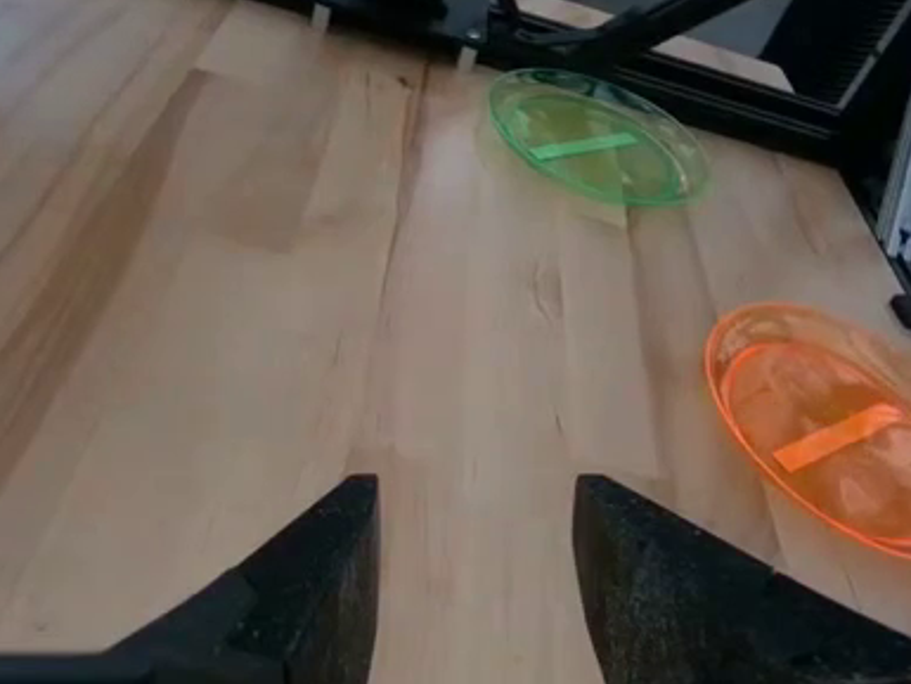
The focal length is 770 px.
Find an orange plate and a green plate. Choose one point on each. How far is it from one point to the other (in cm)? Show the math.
Orange plate: at (864, 443), depth ≈ 37.9 cm
Green plate: at (580, 126), depth ≈ 52.9 cm
Gap across the image ≈ 23.5 cm
Depth gap = 52.9 - 37.9 = 15.0 cm
Total distance = √(gap across the image² + depth gap²) = √(23.5² + 15.0²) = 27.9 cm
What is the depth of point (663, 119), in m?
0.571
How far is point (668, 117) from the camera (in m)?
0.574
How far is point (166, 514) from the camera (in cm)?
26.3
